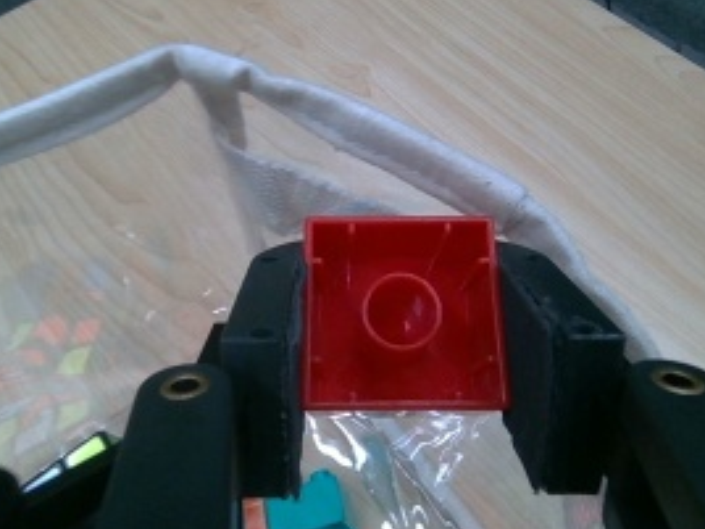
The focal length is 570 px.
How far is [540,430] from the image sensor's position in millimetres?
79

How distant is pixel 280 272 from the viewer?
92 mm

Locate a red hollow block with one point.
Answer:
(403, 314)

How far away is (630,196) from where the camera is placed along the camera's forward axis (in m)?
0.338

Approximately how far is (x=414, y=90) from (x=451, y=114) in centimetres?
3.1

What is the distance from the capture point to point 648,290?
31.1 cm

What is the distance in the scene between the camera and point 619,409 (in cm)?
7.3

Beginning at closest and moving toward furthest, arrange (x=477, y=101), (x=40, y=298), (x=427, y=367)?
(x=427, y=367) → (x=40, y=298) → (x=477, y=101)

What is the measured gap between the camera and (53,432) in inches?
11.18

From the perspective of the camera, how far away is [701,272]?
1.035 feet

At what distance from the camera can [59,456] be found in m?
0.279

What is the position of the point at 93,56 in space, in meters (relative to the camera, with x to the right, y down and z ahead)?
(-0.184, -0.148, 0.398)

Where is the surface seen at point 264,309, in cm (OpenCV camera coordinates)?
(-1.2, 0.6, 8.1)

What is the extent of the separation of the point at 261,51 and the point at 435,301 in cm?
35.1

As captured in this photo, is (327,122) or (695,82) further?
(695,82)

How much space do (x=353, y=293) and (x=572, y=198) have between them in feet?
0.907

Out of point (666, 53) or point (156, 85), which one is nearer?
point (156, 85)

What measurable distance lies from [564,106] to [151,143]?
0.268 metres
